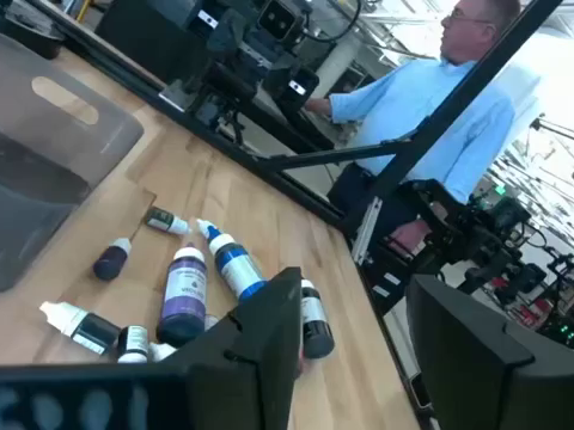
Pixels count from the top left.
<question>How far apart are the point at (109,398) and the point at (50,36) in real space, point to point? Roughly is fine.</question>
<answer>64 centimeters.</answer>
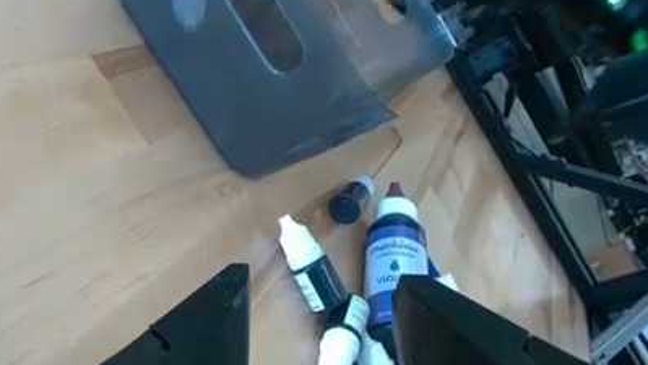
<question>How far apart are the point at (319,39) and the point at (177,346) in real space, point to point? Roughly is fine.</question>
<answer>15 centimeters.</answer>
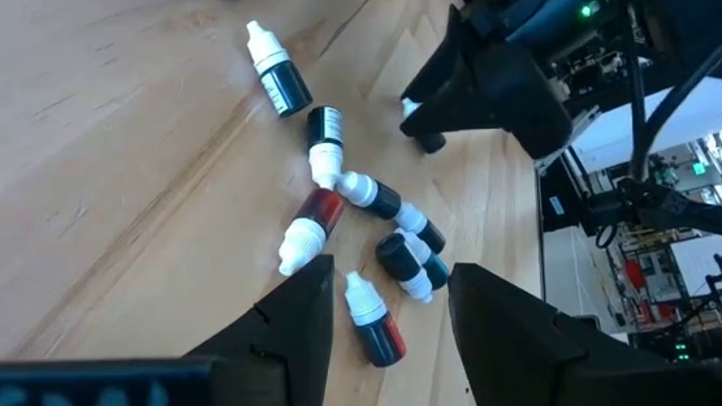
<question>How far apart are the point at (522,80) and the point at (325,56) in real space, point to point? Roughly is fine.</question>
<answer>12 centimeters.</answer>
